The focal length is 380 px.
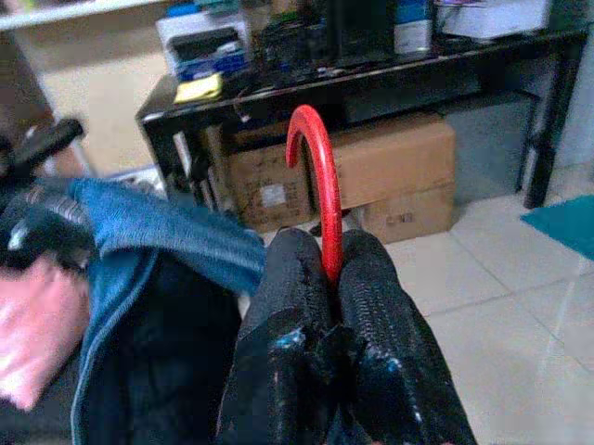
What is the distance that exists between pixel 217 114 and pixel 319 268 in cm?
108.7

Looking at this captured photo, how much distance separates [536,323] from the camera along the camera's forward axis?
101.6cm

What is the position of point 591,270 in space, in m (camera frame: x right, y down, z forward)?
(0.886, 0.153, 1.122)

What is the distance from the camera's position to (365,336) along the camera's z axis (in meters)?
0.060

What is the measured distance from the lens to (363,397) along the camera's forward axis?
6.1cm

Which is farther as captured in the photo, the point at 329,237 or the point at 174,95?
the point at 174,95

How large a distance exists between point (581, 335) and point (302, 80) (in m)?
1.026

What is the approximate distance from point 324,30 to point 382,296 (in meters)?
1.194

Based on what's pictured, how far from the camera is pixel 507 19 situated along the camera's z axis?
3.423 feet

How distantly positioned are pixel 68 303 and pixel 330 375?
0.914 m

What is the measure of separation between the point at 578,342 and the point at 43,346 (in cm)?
125.7

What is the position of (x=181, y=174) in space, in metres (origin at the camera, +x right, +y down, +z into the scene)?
(-0.363, -0.140, 1.173)

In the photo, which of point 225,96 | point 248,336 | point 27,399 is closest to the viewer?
point 248,336

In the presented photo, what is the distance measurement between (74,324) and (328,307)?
35.92 inches

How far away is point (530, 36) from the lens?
107.3 centimetres

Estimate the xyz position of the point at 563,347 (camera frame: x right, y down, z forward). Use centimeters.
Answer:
(68.4, 32.8, 95.7)

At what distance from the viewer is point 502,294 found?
3.615 ft

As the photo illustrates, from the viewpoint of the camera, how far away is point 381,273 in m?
0.070

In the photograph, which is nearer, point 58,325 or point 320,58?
point 58,325

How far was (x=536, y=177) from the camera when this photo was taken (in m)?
1.355

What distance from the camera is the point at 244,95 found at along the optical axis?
1.088 meters

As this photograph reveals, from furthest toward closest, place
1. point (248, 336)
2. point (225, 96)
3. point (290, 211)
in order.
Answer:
point (290, 211) → point (225, 96) → point (248, 336)

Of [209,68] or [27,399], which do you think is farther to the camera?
[209,68]
